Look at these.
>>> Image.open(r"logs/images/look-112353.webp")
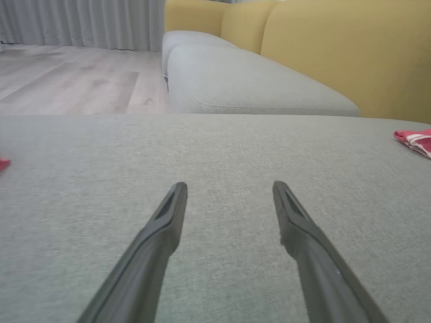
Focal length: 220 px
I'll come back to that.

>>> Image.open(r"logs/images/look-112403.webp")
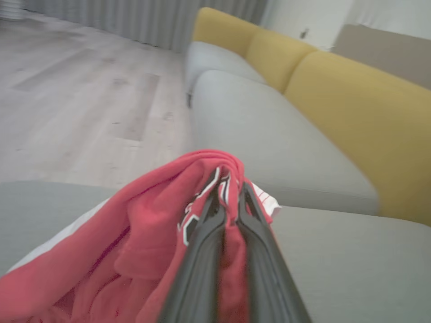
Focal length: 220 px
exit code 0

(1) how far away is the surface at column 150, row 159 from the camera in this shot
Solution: around 1.07 m
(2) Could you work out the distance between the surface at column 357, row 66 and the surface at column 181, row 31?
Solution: around 2.83 m
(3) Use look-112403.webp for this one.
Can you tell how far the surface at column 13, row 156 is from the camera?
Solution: around 0.86 m
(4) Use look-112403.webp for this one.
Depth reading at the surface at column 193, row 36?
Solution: around 2.56 m
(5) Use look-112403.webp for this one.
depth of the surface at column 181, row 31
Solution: around 3.21 m
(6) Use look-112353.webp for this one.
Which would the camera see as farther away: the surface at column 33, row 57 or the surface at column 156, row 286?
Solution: the surface at column 33, row 57
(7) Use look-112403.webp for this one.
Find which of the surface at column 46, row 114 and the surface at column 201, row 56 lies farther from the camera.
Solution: the surface at column 201, row 56
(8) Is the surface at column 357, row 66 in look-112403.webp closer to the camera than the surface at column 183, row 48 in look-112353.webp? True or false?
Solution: true
